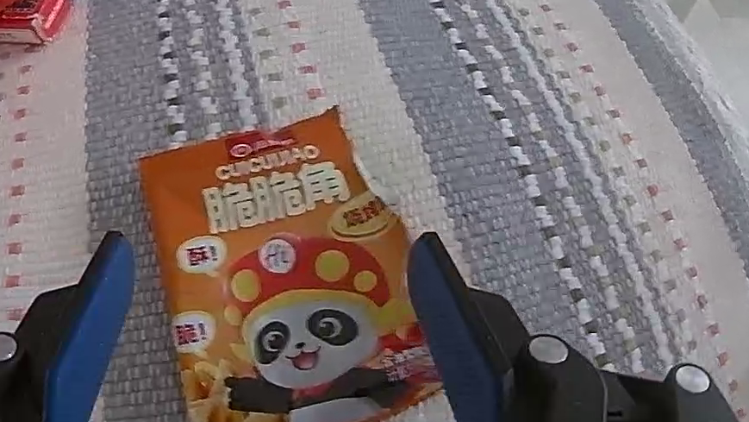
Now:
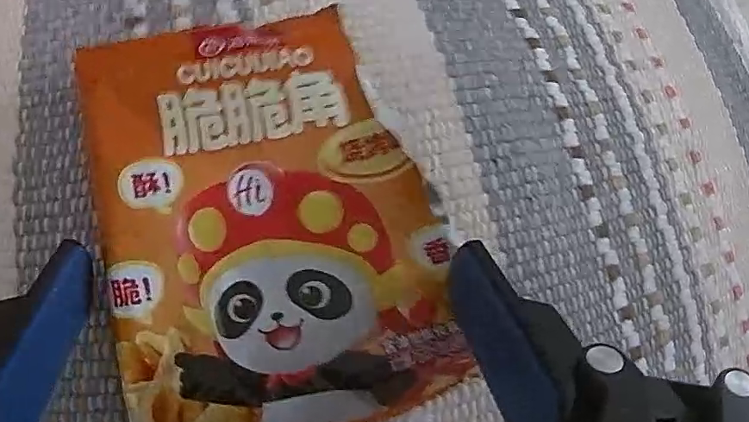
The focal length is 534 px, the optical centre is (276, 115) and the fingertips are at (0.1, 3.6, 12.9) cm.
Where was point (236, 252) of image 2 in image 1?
[268, 301]
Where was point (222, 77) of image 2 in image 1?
[251, 172]
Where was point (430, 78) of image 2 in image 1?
[411, 156]
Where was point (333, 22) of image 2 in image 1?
[333, 120]
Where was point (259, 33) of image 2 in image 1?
[277, 136]
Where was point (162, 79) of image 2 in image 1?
[205, 177]
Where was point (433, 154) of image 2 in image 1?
[415, 215]
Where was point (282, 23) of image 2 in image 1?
[294, 126]
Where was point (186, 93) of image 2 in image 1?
[224, 186]
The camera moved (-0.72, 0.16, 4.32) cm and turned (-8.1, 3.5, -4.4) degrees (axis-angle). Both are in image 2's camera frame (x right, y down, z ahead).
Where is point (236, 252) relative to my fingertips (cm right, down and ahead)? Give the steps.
In image 1: (268, 301)
Lens distortion: too large to triangulate
Depth ≈ 11.9 cm
Right of the camera = (x - centre x) · depth / focal length = (236 - 276) · 11.9 / 534 = -0.9 cm
Down from the camera = (y - centre y) · depth / focal length = (252 - 115) · 11.9 / 534 = 3.1 cm
Offset = (right, down, depth) - fingertips = (-0.9, 3.1, 11.9) - (0.1, 3.6, 12.9) = (-1.0, -0.5, -1.0) cm
Between the fingers? yes
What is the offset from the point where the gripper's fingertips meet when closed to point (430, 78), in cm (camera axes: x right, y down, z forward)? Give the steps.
In image 1: (411, 156)
Lens distortion: small
Without the rotation = (411, 156) rotated by (8.1, -3.5, 4.4) degrees = (376, 89)
Disparity in x = 376 - 430 = -54 px
Pixels from centre = 376 - 276 = 100 px
Depth = (focal length · move right - pixels from centre · move ahead) / disparity = (534 · (-0.72) - 100 · 4.32) / (-54) = (-384.48 - 432) / (-54) = -816.48 / (-54) = 15.1 cm
Right of the camera ≈ 4.5 cm
Down from the camera ≈ -1.1 cm
Offset = (right, down, depth) - fingertips = (4.5, -1.1, 15.1) - (0.1, 3.6, 12.9) = (4.4, -4.7, 2.2) cm
Between the fingers? no
